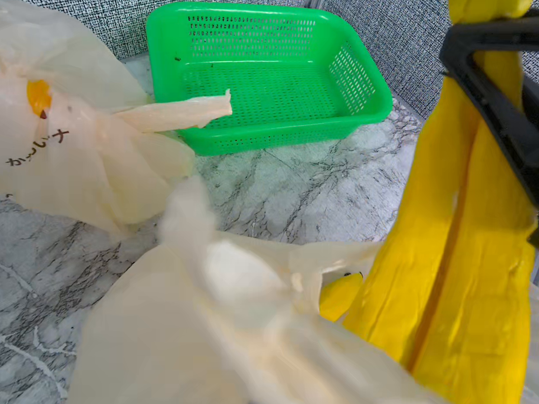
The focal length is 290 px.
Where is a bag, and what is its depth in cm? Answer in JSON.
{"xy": [34, 117], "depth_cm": 20.5}
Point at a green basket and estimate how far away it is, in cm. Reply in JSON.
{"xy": [292, 63], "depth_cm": 60.4}
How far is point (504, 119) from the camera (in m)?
0.102
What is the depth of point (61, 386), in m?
0.283
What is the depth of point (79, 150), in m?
0.222
